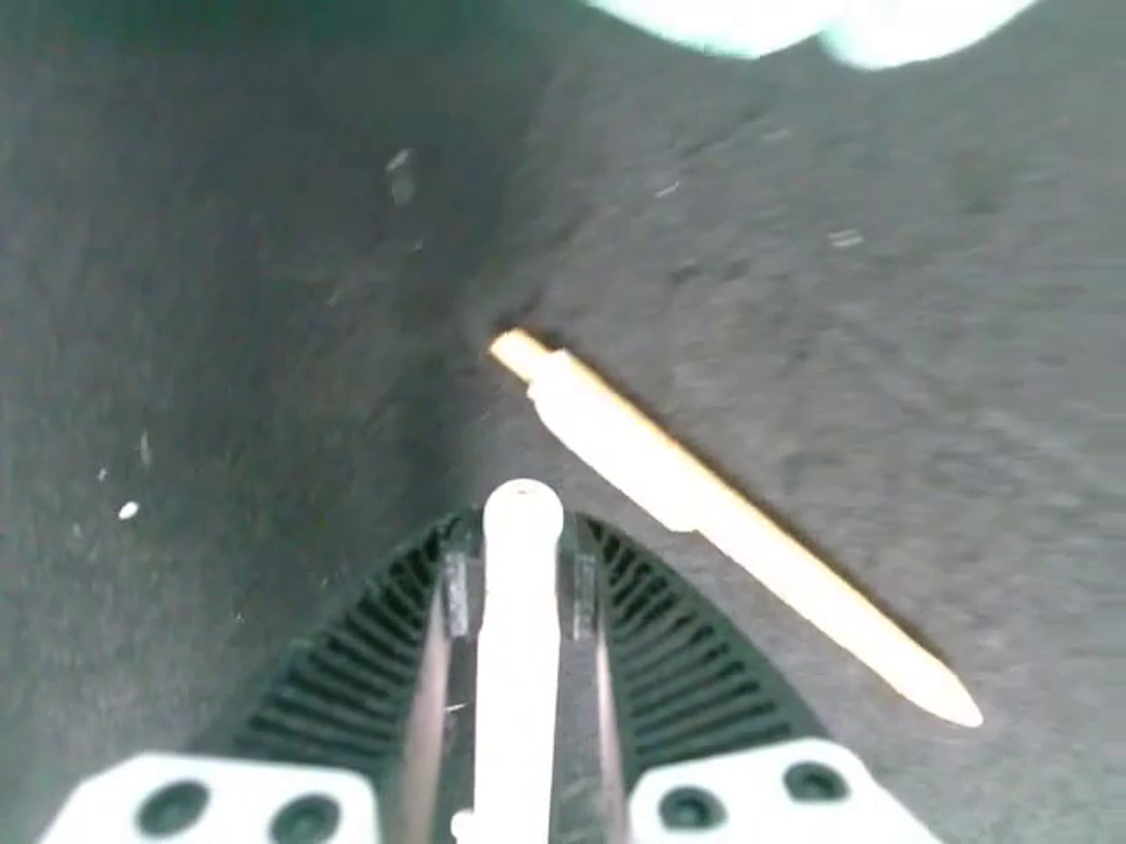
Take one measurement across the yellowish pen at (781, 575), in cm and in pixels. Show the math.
Physical size ≈ 15.0 cm
Endpoints: (494, 338), (962, 725)
Size in pixels = √((962 - 494)² + (725 - 338)²) = 607 px
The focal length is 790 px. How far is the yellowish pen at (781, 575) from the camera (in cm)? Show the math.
Distance = focal length · physical size / size in pixels = 790 · 15.0 / 607 = 19.5 cm
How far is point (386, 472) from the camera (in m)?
0.19
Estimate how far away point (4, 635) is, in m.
0.20
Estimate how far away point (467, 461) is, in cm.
18.8
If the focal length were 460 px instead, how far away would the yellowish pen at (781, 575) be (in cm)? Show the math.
Distance = focal length · physical size / size in pixels = 460 · 15.0 / 607 = 11.4 cm
